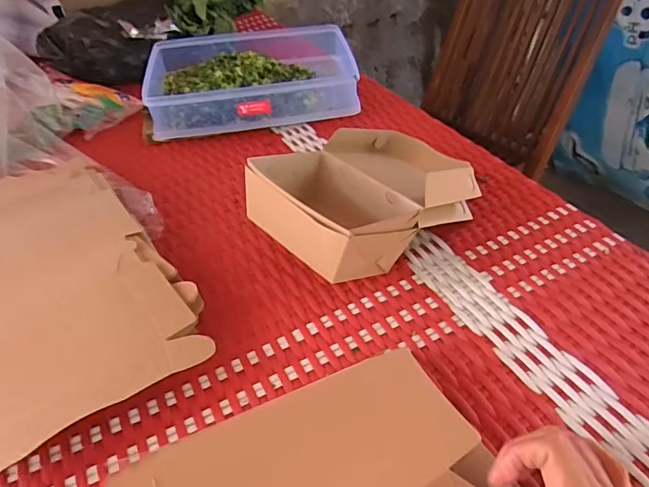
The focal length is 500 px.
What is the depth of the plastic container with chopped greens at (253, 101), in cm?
71.5
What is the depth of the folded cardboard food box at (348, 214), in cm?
47.9
